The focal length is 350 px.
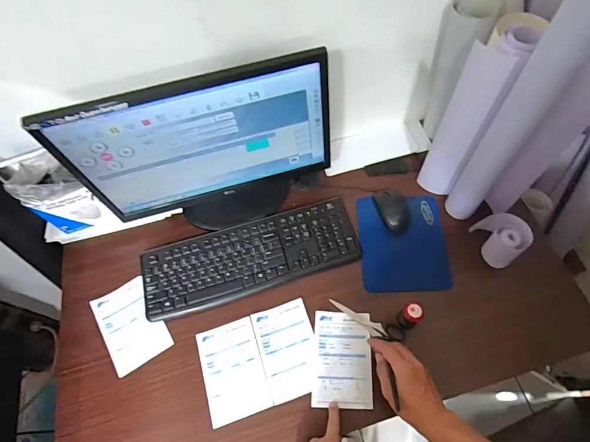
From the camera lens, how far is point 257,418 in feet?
2.038

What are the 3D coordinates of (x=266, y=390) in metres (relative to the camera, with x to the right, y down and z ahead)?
(-0.049, 0.302, 0.637)

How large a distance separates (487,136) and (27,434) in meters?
1.449

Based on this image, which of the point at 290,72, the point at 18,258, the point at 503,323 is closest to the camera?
the point at 290,72

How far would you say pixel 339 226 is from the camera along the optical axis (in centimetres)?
74.7

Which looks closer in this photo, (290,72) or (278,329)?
(290,72)

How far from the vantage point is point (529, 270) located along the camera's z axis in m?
0.680

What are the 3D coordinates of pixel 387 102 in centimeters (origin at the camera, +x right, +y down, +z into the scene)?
(21.0, -26.9, 78.9)

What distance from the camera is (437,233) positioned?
0.736m

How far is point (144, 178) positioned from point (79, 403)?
0.408m

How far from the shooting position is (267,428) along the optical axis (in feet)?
2.011

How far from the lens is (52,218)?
2.331 feet

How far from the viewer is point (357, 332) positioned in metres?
0.664

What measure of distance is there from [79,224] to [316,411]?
1.952ft

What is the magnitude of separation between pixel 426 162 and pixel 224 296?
19.59 inches

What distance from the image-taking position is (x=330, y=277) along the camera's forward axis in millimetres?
709

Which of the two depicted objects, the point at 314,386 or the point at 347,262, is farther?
the point at 347,262

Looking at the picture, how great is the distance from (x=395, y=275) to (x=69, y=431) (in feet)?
2.090

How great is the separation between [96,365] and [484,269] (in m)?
0.773

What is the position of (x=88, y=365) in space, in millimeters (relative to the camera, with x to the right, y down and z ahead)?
(-375, 264, 669)

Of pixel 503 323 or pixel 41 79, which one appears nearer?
pixel 41 79

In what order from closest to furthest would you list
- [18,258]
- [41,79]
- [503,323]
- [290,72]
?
1. [290,72]
2. [41,79]
3. [503,323]
4. [18,258]

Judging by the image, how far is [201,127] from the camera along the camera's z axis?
58.1 cm
